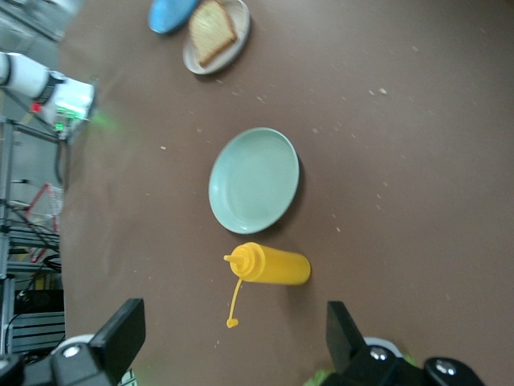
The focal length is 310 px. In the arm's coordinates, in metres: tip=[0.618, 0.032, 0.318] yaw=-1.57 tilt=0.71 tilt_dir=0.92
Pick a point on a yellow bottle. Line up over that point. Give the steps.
Yellow bottle: at (258, 263)
Spot straight below the gripper: (382, 292)
Error right in the image ≈ -0.110 m
Error up in the image ≈ 0.038 m
Image right, in the arm's axes = (cos(yaw), sin(yaw)) = (cos(-1.57), sin(-1.57)) = (0.001, -1.000)
Image up, in the arm's axes = (-sin(yaw), cos(yaw)) = (1.000, 0.001)
Move = error right * image right + error up * image up = -0.110 * (0.001, -1.000) + 0.038 * (1.000, 0.001) = (0.038, 0.110) m
Target = tip + move = (0.618, 0.032) + (0.038, 0.110) = (0.656, 0.142) m
Length of the move = sqrt(0.038^2 + 0.110^2) = 0.116 m
Lined up before the move (within 0.02 m)? 0.116 >= 0.02, so no
